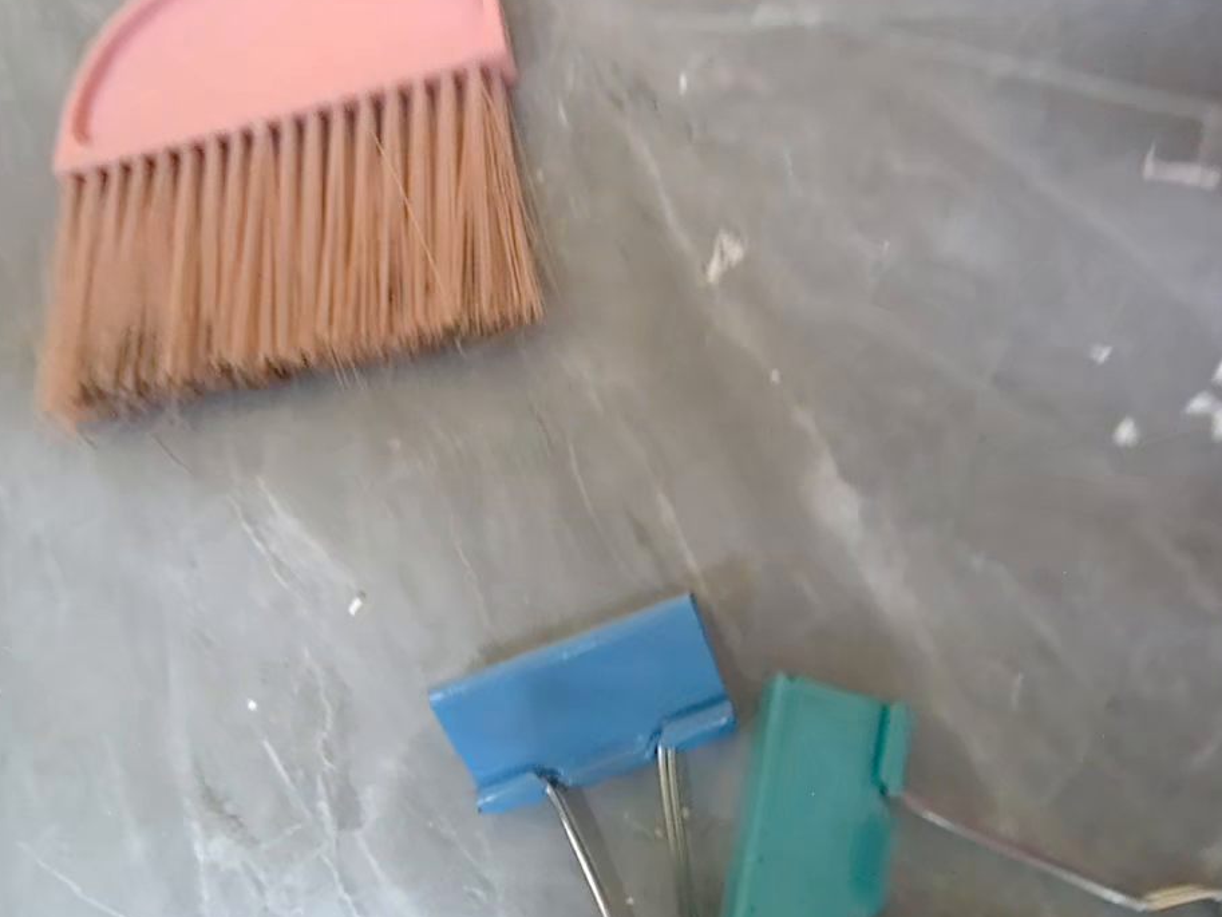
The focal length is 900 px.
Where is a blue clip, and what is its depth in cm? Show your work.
Position in the image: (570, 711)
Edges: (460, 756), (714, 661)
Size in the image = √((714 − 460)² + (756 − 661)²) = 271 px
Actual size ≈ 5.0 cm
Depth = focal length × actual size ÷ size in the image = 900 × 5.0 ÷ 271 = 16.6 cm
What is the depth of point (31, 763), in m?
0.21
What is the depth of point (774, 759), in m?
0.15
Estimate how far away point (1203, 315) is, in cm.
16.5
